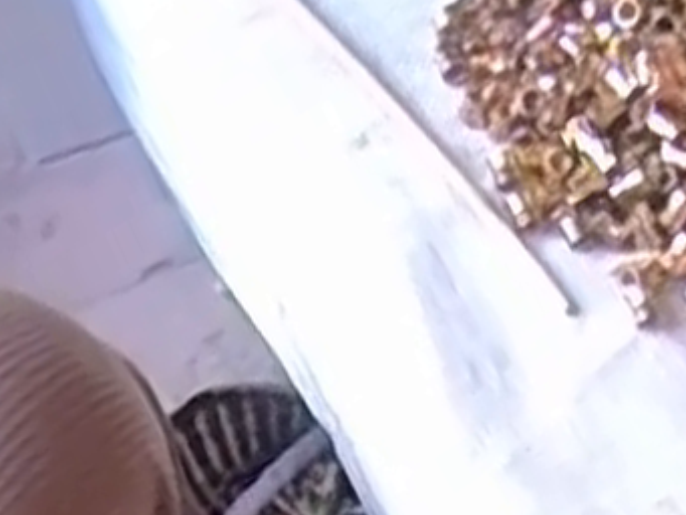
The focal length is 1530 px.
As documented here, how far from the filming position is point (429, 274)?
431 millimetres

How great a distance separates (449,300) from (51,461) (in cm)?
12.1

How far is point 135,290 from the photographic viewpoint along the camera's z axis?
94.1 centimetres

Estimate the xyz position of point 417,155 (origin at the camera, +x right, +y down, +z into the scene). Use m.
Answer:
(0.022, -0.030, 0.459)

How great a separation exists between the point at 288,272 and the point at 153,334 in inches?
19.35

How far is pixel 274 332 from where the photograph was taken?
0.453 meters

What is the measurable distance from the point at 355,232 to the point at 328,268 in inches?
0.51

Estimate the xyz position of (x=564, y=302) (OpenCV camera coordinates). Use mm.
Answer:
(62, 13, 430)

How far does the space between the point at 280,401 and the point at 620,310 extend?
41.2 cm

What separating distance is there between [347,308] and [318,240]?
2.5 centimetres

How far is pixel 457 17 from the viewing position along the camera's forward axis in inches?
19.41

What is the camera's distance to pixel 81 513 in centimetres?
36.9

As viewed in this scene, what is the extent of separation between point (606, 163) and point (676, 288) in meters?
0.044

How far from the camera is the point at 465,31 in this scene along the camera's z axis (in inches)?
19.23

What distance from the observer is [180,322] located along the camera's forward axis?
0.929 metres

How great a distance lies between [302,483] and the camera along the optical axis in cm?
82.2

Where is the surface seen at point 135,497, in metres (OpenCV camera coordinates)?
(-0.050, 0.058, 0.373)

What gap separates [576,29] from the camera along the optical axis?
0.476 m
